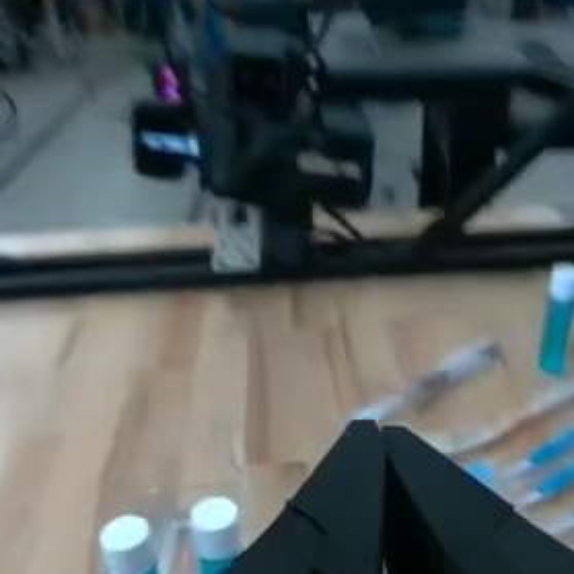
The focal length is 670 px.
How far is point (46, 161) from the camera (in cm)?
382.3
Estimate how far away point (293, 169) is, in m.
0.59
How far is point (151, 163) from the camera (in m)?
0.67
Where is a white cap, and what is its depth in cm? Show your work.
Position in the image: (214, 515)
Endpoints: (212, 496), (218, 558)
Size in pixels = √((218 - 212)² + (558 - 496)²) = 62 px
Physical size ≈ 2.9 cm
Depth = focal length · physical size / size in pixels = 670 · 2.9 / 62 = 31.3 cm
